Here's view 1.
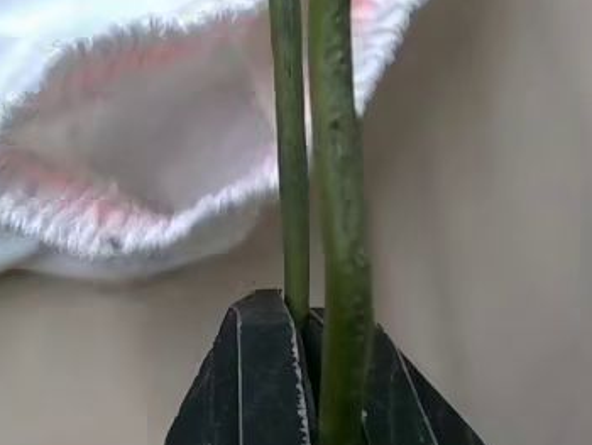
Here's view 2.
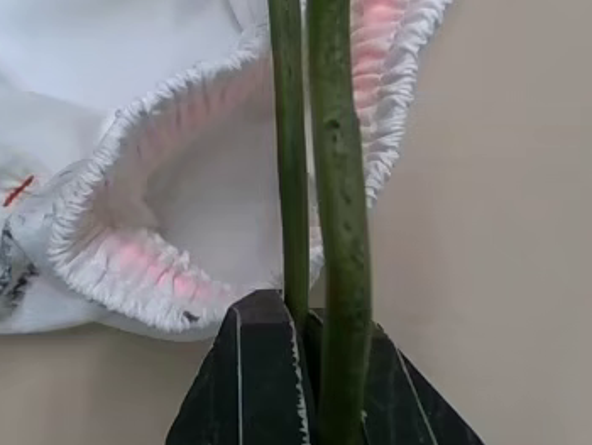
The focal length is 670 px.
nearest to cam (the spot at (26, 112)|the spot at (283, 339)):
the spot at (283, 339)
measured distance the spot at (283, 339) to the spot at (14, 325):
73 mm
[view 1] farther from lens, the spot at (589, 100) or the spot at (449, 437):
the spot at (589, 100)
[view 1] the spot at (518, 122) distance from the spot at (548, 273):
35 mm
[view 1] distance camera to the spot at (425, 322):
148 mm
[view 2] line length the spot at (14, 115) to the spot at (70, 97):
12 mm
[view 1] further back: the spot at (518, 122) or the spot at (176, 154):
the spot at (518, 122)
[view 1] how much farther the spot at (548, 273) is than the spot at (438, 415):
83 mm
